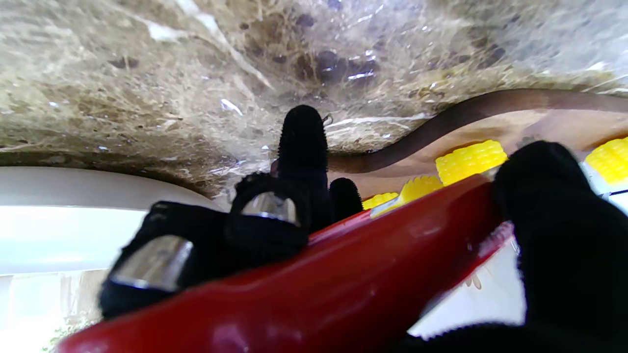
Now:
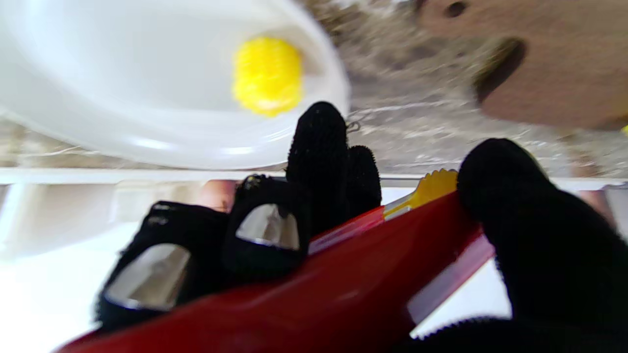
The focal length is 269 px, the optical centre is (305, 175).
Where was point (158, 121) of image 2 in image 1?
[60, 240]
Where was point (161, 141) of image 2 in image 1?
[65, 254]
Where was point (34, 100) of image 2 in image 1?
out of view
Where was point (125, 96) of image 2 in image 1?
[24, 231]
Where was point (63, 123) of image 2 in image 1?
out of view
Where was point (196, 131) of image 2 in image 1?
[103, 242]
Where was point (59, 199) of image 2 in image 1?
out of view
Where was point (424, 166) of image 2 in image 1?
hidden
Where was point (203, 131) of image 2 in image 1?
[110, 241]
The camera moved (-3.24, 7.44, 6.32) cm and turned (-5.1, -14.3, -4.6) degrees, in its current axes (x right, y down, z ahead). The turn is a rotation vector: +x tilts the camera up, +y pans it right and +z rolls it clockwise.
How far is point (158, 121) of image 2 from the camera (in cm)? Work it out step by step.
Same point in image 1: (60, 240)
Lens distortion: small
Without the rotation = (60, 240) rotated by (5.1, 14.3, 4.6) degrees = (161, 193)
Parallax in y = 193 - 121 = 72 px
Pixels from centre = 193 - 175 = 18 px
Depth = (focal length * move down - pixels from centre * move ahead) / parallax = (269 * 7.44 - 18 * 6.32) / 72 = (2001.36 - 113.76) / 72 = 1887.6 / 72 = 26.2 cm
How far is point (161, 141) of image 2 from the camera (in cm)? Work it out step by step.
Same point in image 1: (65, 254)
Lens distortion: small
Without the rotation = (65, 254) rotated by (5.1, 14.3, 4.6) degrees = (165, 205)
Parallax in y = 205 - 141 = 64 px
Pixels from centre = 205 - 175 = 30 px
Depth = (focal length * move down - pixels from centre * move ahead) / parallax = (269 * 7.44 - 30 * 6.32) / 64 = (2001.36 - 189.6) / 64 = 1811.76 / 64 = 28.3 cm
